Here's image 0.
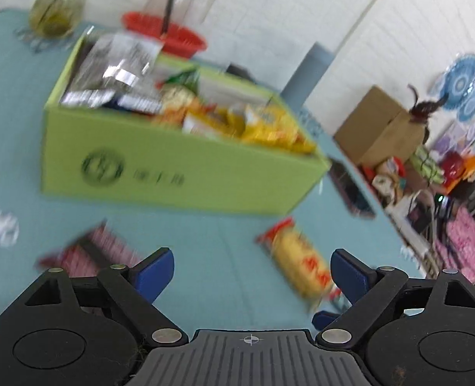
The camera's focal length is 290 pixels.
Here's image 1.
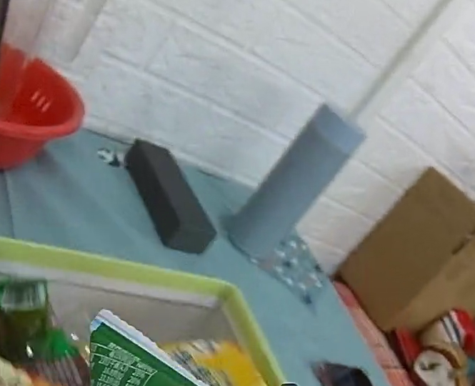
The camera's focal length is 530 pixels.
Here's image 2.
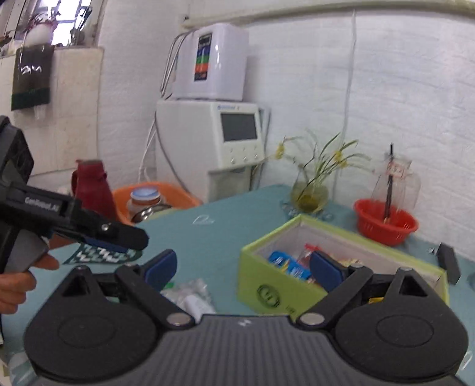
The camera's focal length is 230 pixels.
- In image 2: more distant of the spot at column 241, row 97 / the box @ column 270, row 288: The spot at column 241, row 97.
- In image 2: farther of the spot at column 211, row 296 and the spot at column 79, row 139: The spot at column 79, row 139.
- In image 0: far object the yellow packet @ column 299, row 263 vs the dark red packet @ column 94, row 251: The yellow packet.
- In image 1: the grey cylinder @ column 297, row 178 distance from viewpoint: 0.56 metres.
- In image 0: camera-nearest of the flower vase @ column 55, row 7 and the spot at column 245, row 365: The spot at column 245, row 365.
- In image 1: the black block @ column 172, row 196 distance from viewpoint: 0.53 metres.
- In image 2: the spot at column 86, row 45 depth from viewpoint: 0.64 metres.
